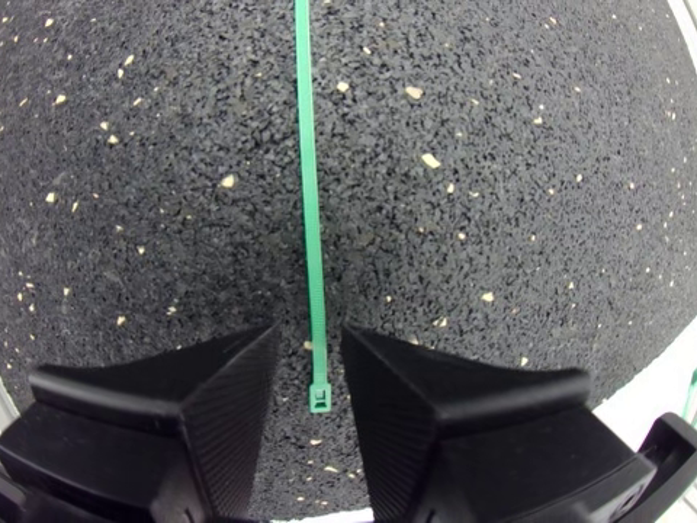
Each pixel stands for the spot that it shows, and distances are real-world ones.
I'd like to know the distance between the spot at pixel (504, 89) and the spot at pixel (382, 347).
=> 11.1 cm.
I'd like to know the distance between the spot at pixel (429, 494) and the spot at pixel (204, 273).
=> 10.1 cm.
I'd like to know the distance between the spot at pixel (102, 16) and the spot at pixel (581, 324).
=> 27.2 cm.
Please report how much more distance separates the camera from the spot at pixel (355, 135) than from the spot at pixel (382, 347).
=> 3.1 cm.
